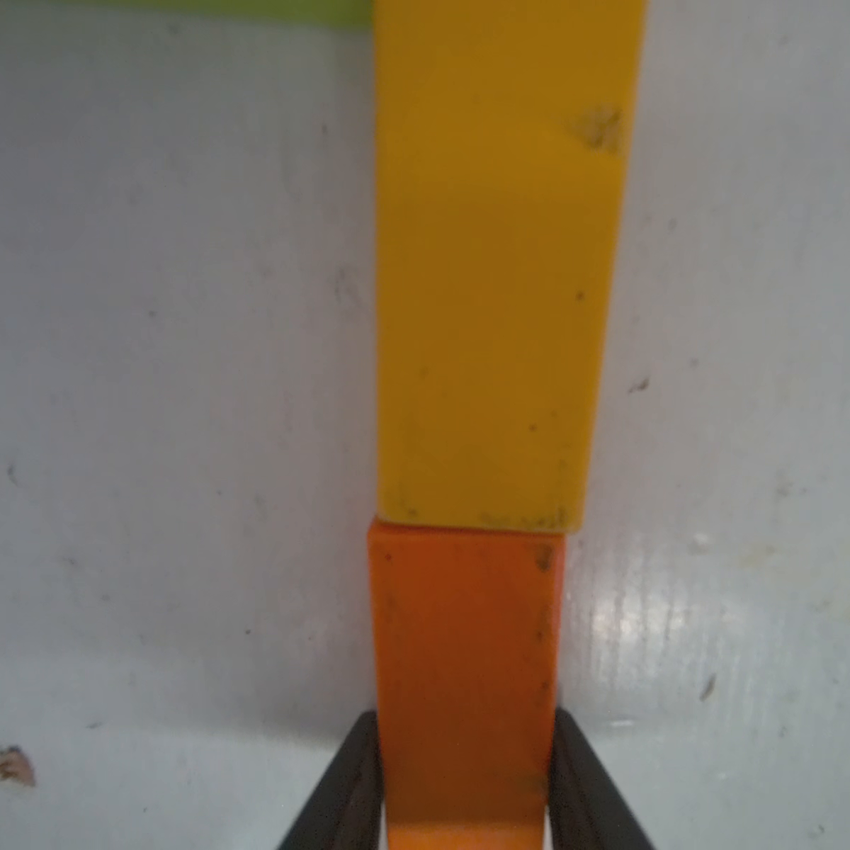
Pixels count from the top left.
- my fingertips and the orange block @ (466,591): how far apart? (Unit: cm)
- The orange block @ (466,591) is 3.9 centimetres away.
